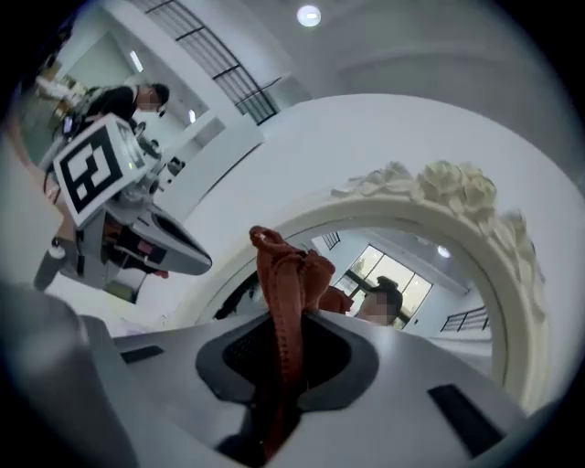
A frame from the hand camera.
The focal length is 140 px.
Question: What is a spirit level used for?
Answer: It is used to check whether a surface is level or upright.

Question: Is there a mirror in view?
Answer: Yes, there is.

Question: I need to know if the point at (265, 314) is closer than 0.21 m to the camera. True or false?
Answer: True.

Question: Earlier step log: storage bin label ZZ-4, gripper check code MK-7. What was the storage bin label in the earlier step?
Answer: ZZ-4

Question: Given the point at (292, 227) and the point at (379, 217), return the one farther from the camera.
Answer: point at (292, 227)

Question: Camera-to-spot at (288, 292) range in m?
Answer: 0.091

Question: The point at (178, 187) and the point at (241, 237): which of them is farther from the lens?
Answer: point at (178, 187)

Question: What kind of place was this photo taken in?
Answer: It was taken indoors, in a bright room with white walls and ceiling lights.

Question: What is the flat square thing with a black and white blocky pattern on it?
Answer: A visual marker tag

